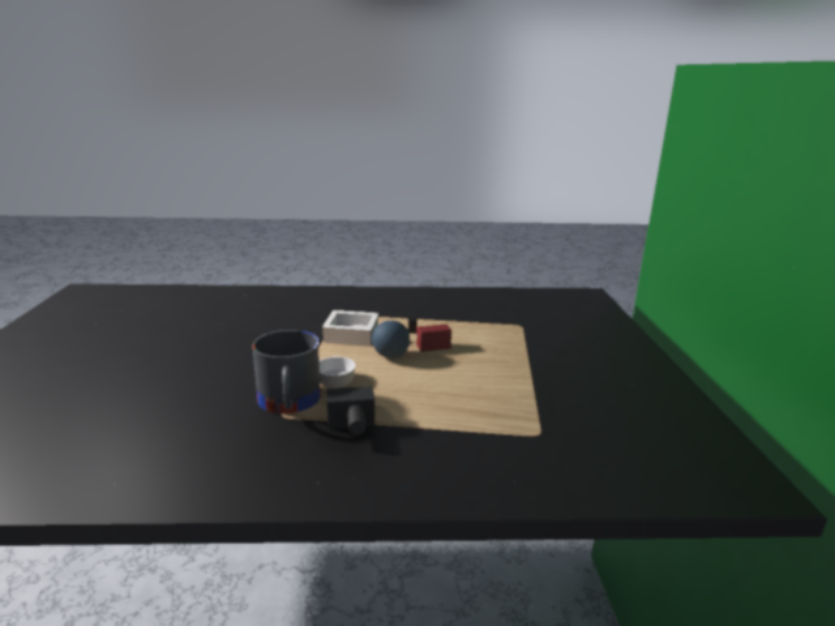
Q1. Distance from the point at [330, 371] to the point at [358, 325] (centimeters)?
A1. Roughly 18.3 centimetres

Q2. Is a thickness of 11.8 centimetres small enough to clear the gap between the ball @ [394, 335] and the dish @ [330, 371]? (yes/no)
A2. No

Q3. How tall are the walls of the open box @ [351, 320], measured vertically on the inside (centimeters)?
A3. Roughly 2.4 centimetres

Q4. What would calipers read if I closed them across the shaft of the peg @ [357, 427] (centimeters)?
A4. Roughly 2.2 centimetres

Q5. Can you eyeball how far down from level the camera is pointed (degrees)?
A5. Roughly 22 deg

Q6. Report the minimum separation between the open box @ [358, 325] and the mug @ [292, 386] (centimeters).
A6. Roughly 14.9 centimetres

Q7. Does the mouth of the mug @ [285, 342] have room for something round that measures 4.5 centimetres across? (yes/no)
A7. Yes

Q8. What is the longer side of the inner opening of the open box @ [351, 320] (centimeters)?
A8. Roughly 7.1 centimetres

